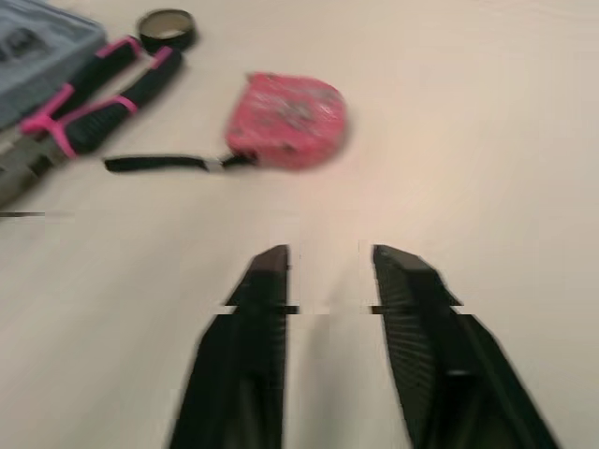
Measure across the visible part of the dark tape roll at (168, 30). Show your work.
Actual size ≈ 3.8 cm
Endpoints: (139, 33), (194, 28)
Size in pixels = √((194 − 139)² + (33 − 28)²) = 55 px
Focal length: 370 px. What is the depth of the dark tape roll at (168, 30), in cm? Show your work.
Distance = focal length × actual size ÷ size in pixels = 370 × 3.8 ÷ 55 = 25.6 cm
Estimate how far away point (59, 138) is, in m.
0.191
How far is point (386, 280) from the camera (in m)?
0.092
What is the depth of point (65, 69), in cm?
24.2
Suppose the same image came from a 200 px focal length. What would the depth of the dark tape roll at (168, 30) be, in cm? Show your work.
Distance = focal length × actual size ÷ size in pixels = 200 × 3.8 ÷ 55 = 13.8 cm
